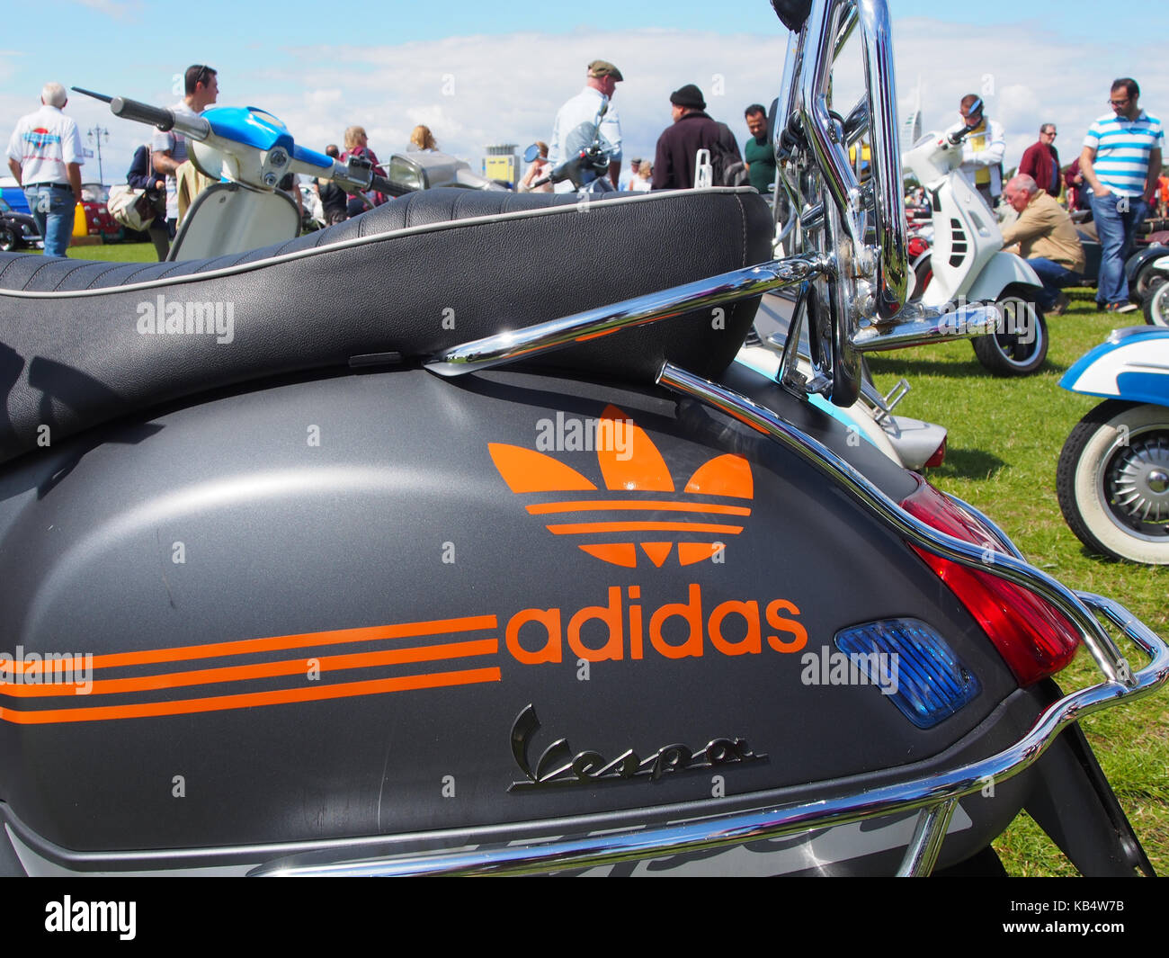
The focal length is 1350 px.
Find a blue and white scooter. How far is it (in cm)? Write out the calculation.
Position in the image: (260, 171)
Endpoints: (74, 86), (498, 189)
Span in pixels = sqrt((498 - 74)^2 + (189 - 86)^2) = 436 px
Real span ≈ 85.0 cm
Distance = focal length * real span / span in pixels = 1350 * 85.0 / 436 = 263.2 cm
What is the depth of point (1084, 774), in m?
1.806
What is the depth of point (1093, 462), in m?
3.347
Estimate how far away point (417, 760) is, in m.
1.622
